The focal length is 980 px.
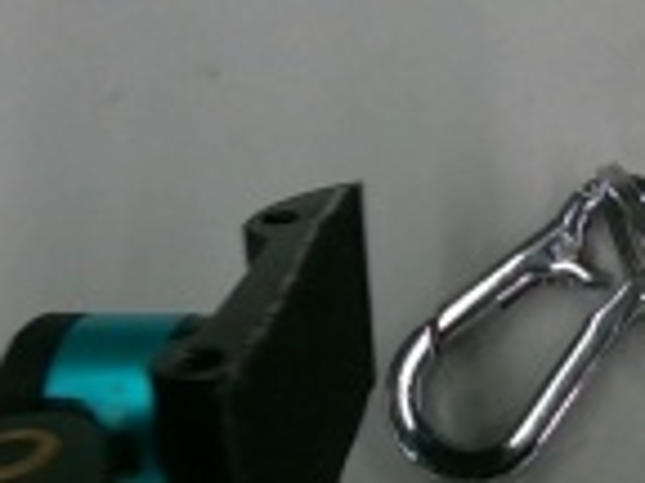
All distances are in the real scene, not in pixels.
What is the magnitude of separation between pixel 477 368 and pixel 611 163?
3.6cm

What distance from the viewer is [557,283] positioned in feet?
0.440

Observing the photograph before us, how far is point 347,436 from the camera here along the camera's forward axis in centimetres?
9.7

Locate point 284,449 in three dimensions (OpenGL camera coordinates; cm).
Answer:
(-0.3, -1.7, -8.1)

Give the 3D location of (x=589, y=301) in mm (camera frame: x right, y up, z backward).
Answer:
(37, -9, -132)

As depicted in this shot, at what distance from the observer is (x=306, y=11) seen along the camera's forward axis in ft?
0.506

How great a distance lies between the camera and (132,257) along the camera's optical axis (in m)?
0.149

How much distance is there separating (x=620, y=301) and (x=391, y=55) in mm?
51

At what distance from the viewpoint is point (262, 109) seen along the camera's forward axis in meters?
0.151

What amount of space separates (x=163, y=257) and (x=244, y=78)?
2.9 cm

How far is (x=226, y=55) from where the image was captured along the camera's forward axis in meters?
0.155

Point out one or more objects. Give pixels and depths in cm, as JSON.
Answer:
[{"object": "metal carabiner", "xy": [548, 328], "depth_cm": 13.3}]

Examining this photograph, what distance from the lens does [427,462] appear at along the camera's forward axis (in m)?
0.130

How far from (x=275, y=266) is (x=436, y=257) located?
0.182 ft

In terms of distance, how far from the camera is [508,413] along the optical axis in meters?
0.131
